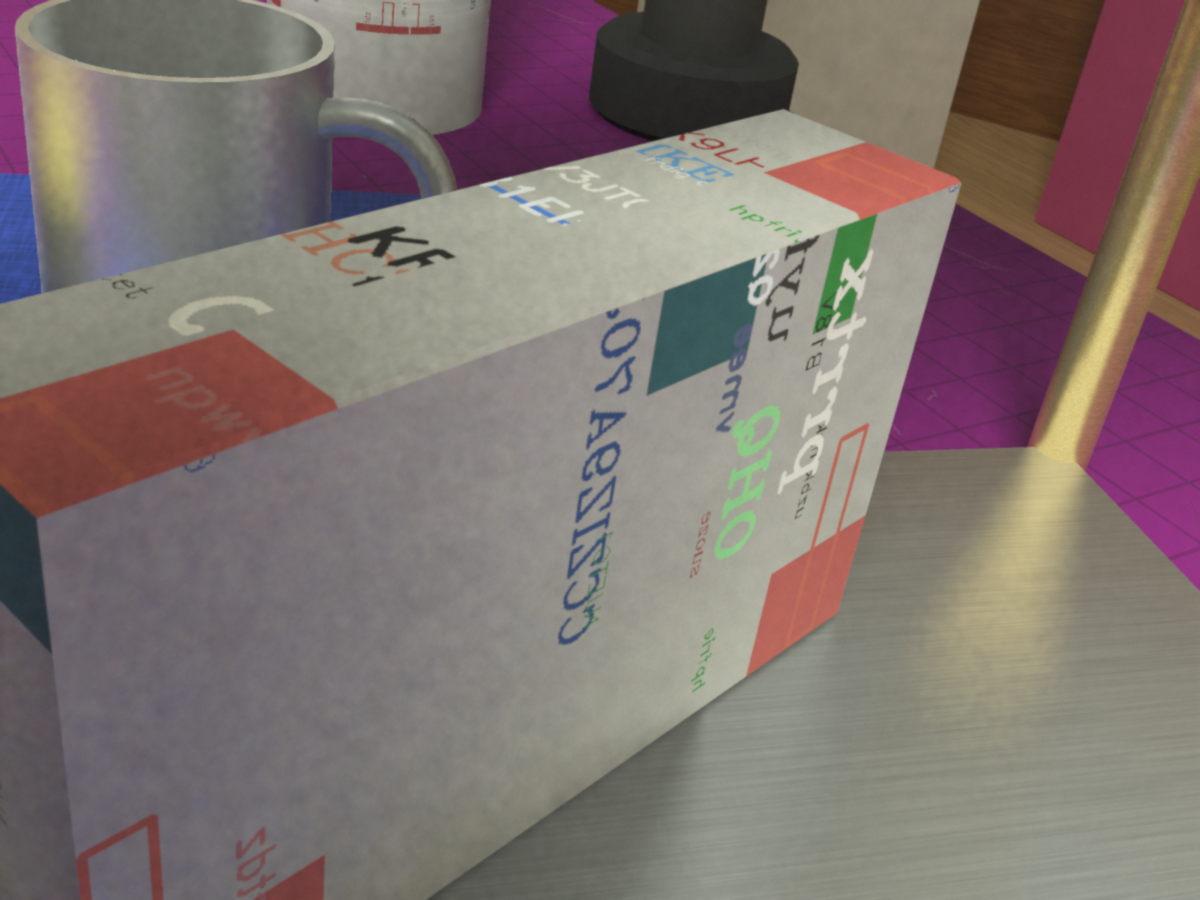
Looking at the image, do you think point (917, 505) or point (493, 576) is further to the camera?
point (917, 505)

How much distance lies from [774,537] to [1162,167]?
0.460 ft

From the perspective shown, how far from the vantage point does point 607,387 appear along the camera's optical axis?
6.96 inches

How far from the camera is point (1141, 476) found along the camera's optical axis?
14.93 inches

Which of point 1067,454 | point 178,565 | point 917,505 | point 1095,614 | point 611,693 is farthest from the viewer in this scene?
point 1067,454

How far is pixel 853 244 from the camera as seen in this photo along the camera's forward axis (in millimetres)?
209

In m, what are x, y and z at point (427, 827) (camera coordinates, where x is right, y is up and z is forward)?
(-0.025, -0.055, 0.195)

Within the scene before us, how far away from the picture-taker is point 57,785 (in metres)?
0.140

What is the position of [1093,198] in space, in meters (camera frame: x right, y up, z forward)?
(0.808, 0.412, 2.206)

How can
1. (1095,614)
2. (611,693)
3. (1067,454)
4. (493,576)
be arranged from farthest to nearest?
1. (1067,454)
2. (1095,614)
3. (611,693)
4. (493,576)

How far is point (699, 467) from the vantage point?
205mm

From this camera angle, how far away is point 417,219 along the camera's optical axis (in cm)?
18.3

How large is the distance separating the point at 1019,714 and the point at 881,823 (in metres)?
0.045

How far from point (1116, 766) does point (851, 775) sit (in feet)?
0.172

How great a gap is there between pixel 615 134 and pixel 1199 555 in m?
0.306

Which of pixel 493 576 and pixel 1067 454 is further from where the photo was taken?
pixel 1067 454

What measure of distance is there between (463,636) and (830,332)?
0.263ft

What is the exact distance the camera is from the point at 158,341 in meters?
0.147

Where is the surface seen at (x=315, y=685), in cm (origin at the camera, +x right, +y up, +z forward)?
(-3.4, -2.8, 16.0)

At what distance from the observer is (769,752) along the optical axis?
24.2cm

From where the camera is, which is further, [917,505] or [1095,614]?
[917,505]

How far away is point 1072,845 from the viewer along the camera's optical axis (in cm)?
23.2

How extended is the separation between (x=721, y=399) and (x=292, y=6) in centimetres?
37.3
